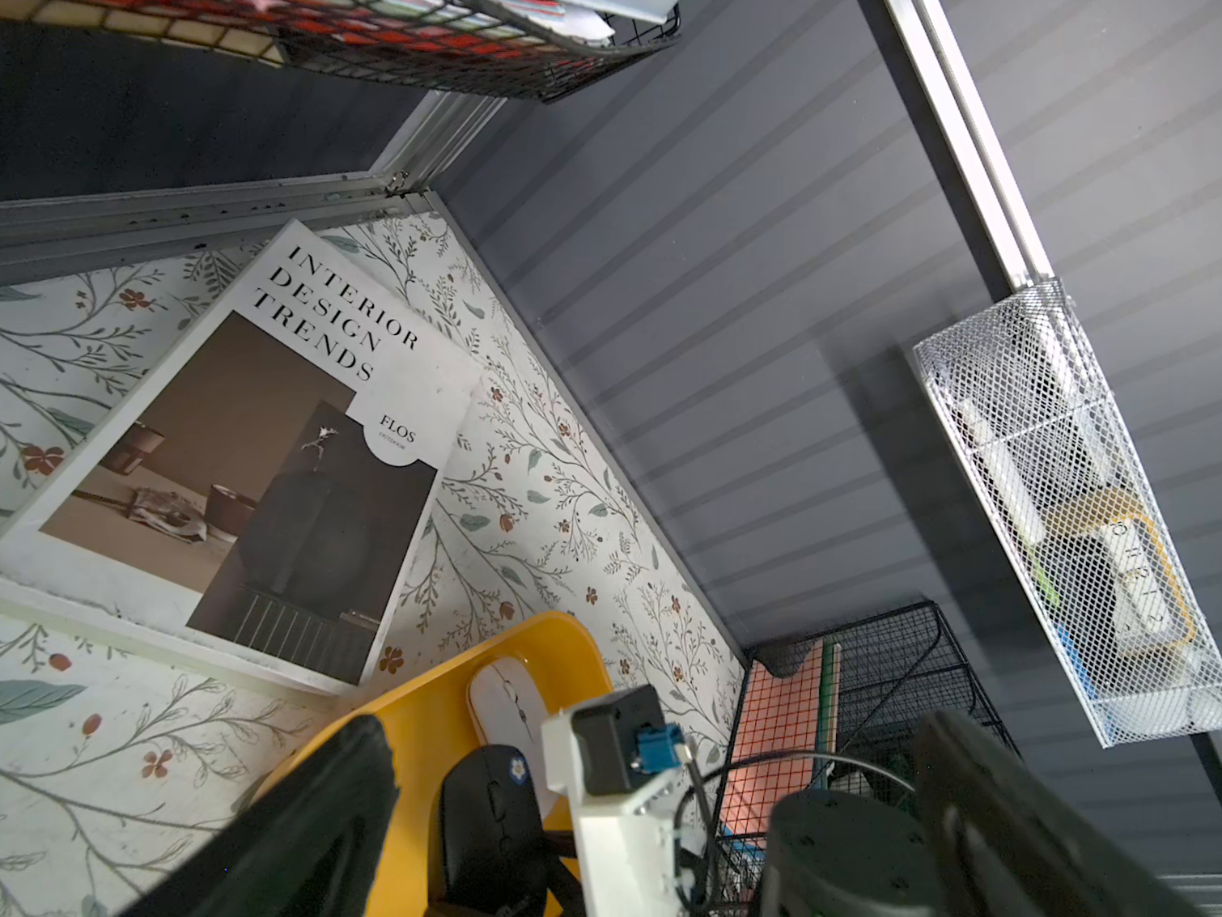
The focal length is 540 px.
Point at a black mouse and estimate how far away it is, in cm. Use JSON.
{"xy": [490, 817], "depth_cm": 27.6}
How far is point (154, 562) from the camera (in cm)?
26.6
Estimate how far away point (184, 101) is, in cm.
36.6
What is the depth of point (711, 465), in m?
0.675
